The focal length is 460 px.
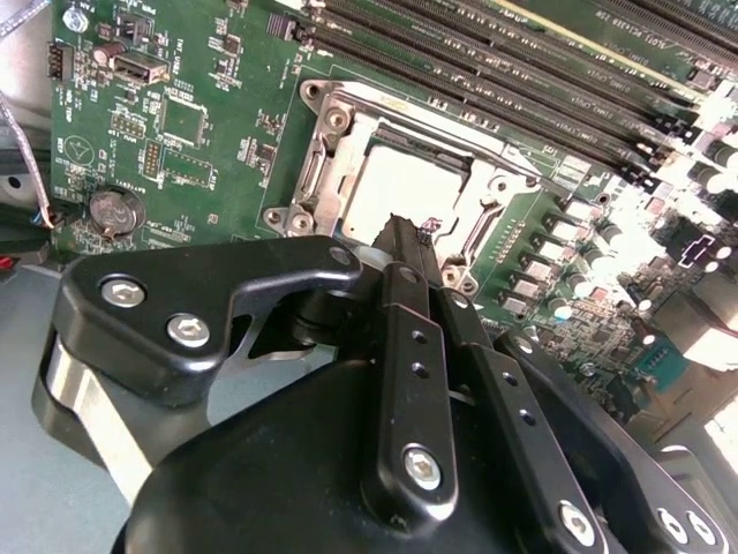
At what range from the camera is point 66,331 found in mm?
68

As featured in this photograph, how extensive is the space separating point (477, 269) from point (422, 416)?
0.478ft

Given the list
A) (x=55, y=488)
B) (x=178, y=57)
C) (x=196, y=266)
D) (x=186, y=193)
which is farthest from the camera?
(x=186, y=193)

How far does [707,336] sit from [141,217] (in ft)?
0.812

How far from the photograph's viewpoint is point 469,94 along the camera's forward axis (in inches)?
6.55

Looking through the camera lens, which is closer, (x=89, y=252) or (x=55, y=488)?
(x=55, y=488)

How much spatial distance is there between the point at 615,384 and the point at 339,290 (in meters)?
0.196

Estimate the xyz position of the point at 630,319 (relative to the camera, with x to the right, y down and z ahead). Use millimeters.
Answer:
(128, 22, 221)

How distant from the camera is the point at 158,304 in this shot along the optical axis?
7.3 centimetres

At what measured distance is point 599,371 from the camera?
239 mm

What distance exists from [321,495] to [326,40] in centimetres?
14.8

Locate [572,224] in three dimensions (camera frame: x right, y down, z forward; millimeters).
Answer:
(85, -21, 189)

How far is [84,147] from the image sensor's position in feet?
0.616

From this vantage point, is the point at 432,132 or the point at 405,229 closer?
the point at 405,229

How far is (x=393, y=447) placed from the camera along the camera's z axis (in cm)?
6.4

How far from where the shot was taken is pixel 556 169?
0.601 ft

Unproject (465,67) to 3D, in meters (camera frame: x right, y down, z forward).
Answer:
(0.035, -0.074, 0.162)

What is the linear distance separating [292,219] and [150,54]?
0.080 metres

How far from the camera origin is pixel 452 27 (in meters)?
0.155

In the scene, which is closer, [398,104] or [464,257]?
[398,104]

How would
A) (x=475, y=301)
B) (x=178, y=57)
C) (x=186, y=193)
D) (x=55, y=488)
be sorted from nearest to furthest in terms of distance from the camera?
(x=55, y=488), (x=178, y=57), (x=186, y=193), (x=475, y=301)

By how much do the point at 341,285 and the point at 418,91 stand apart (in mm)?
97

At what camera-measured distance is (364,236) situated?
0.638ft
